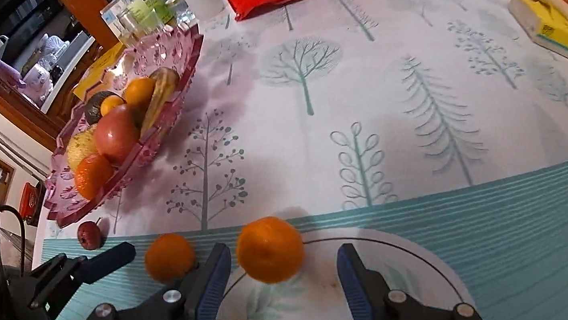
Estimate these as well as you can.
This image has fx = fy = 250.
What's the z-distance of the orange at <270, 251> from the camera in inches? 5.2 inches
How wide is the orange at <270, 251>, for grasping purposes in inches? 1.5 inches
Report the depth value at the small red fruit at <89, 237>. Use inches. 8.0 inches
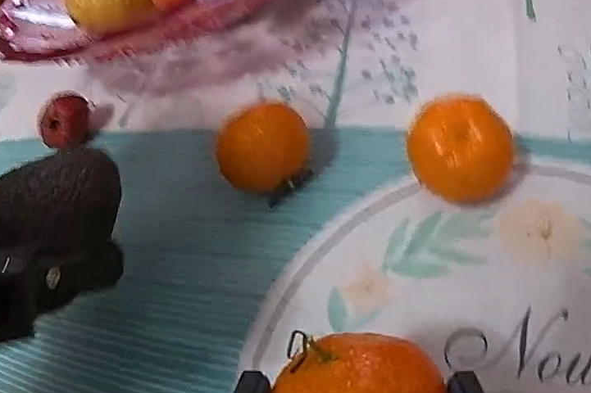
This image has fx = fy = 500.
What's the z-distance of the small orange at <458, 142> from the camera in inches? 6.8 inches
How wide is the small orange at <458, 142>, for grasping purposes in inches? 1.6 inches
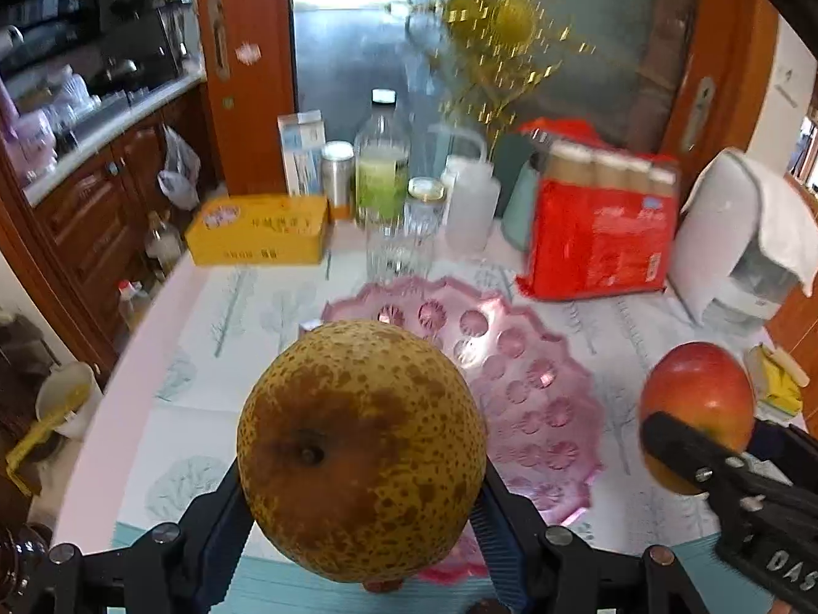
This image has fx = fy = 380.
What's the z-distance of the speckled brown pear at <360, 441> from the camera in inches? 3.0 inches
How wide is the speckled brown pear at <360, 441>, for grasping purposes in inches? 2.4 inches
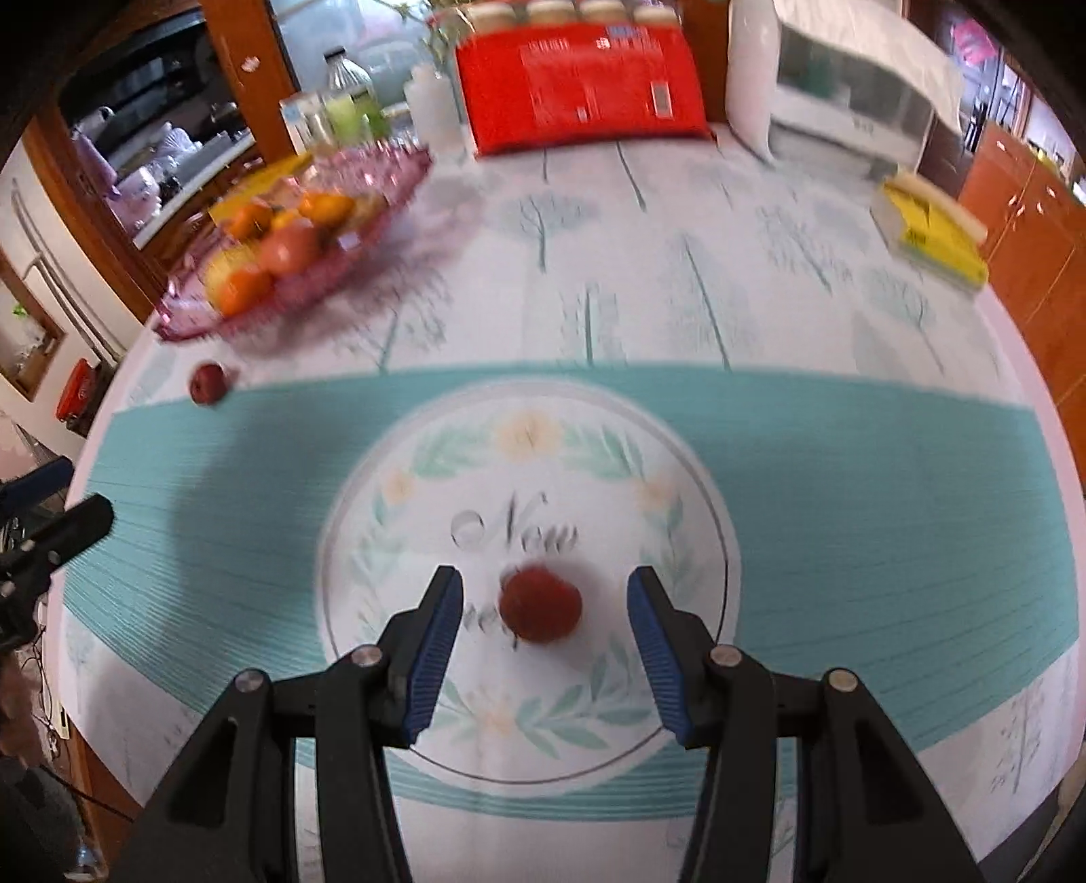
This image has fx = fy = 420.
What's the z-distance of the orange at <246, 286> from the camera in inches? 8.3 inches
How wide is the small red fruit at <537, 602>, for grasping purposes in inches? 1.3 inches
